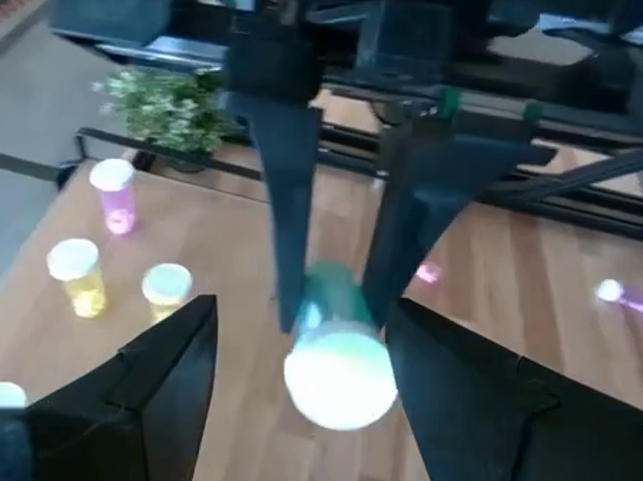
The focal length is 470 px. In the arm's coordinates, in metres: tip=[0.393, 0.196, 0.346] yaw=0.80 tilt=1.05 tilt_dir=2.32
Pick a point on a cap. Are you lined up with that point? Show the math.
Cap: at (340, 378)
Spot straight below the gripper: (301, 348)
Error right in the picture ≈ 0.011 m
Error up in the picture ≈ -0.006 m
Picture right, in the arm's axes = (cos(yaw), sin(yaw)) = (cos(0.80), sin(0.80)) = (0.697, 0.717)
Picture up, in the arm's axes = (-sin(yaw), cos(yaw)) = (-0.717, 0.697)
Move = error right × picture right + error up × picture up = 0.011 × (0.697, 0.717) + (-0.006) × (-0.717, 0.697) = (0.012, 0.004) m
New position = tip + move = (0.393, 0.196) + (0.012, 0.004) = (0.405, 0.200) m
Distance to move = √(0.012² + 0.004²) = 0.013 m
Lined up (within 0.02 m)? 0.013 < 0.02, so yes
